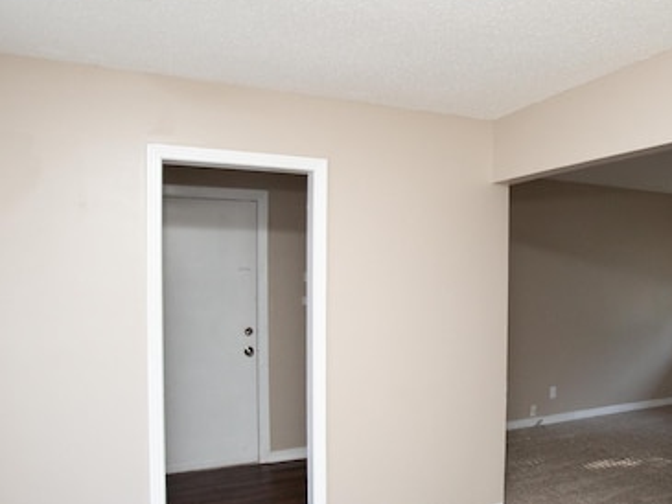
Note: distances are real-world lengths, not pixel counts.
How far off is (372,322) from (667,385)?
4.80 metres

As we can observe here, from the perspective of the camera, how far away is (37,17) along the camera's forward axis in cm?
219

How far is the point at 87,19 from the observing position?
2171 millimetres

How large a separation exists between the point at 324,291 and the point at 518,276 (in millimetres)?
2800

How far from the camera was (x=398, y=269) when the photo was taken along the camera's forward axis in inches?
119

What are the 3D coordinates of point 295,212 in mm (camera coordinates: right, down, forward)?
(-292, -312, 4464)

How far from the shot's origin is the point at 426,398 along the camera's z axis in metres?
3.08

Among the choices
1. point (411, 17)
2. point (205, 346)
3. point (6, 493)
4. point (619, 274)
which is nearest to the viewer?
point (411, 17)

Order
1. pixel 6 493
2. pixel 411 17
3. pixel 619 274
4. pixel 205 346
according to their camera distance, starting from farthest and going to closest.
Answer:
pixel 619 274, pixel 205 346, pixel 6 493, pixel 411 17

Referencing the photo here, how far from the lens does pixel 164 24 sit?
7.08 ft

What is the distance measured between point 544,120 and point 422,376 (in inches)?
62.4

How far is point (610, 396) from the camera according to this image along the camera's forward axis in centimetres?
543

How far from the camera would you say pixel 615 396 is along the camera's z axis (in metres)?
5.46

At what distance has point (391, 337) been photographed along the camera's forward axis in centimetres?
302

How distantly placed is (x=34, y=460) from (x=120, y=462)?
331 millimetres

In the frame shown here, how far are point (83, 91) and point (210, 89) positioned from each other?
0.53 m

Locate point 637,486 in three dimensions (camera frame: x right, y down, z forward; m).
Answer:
(2.14, 1.67, 3.47)

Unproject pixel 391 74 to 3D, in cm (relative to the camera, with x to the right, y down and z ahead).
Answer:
(27, -83, 253)

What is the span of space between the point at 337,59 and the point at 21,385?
1949 mm

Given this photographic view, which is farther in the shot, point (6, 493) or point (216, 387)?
point (216, 387)

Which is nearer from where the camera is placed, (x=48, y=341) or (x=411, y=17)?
(x=411, y=17)

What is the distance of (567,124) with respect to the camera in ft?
8.45

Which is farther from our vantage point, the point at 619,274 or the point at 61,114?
the point at 619,274
